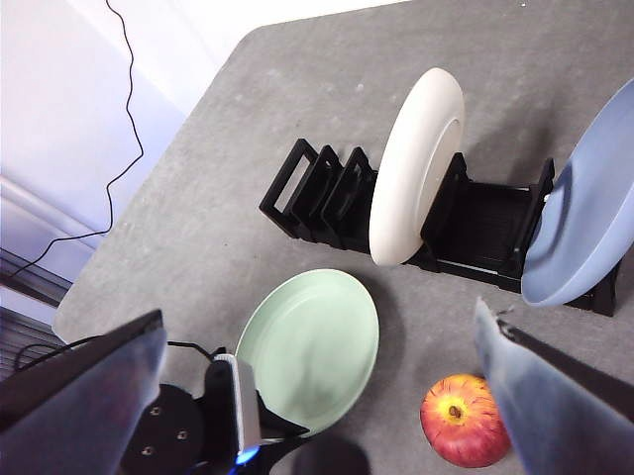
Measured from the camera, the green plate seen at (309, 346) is 531 mm away.
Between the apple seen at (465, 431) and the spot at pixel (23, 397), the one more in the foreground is the spot at pixel (23, 397).
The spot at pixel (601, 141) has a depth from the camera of 411 mm.
